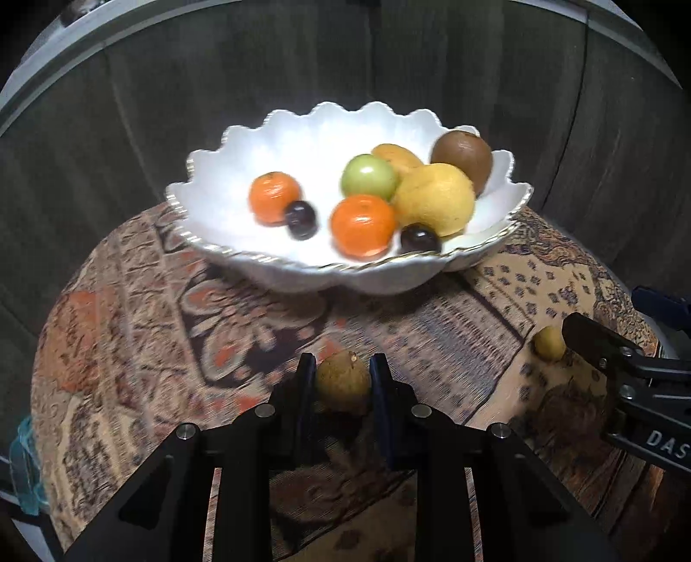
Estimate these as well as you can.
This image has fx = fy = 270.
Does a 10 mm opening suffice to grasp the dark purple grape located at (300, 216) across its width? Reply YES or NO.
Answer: NO
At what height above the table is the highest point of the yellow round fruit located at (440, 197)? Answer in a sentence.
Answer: Its top is 62 mm up.
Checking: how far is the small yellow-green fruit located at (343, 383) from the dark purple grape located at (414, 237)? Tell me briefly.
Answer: Straight line: 102 mm.
